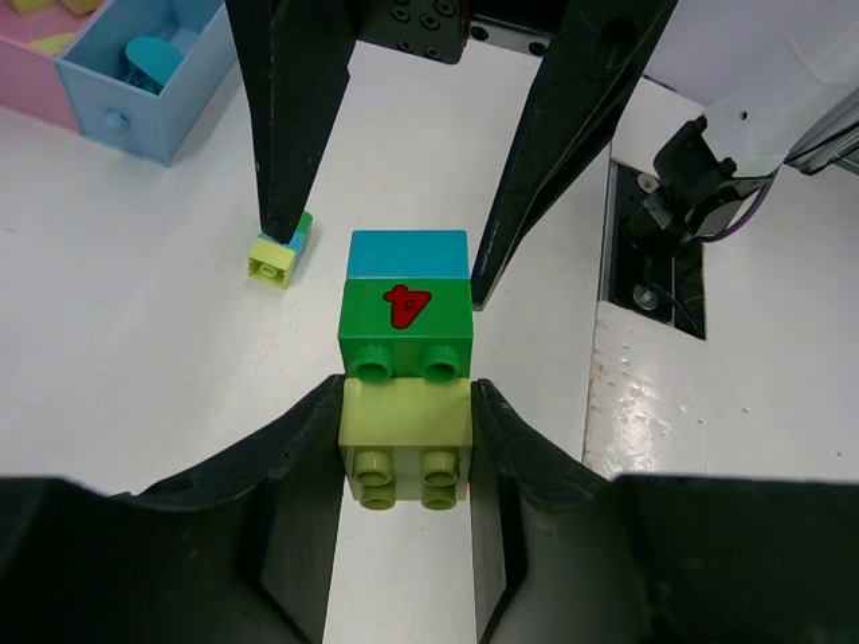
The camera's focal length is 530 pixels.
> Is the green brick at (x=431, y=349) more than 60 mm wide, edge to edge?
Nope.
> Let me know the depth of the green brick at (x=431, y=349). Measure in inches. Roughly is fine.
About 5 in.
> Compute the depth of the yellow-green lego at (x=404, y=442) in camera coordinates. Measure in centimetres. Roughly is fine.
About 12 cm.
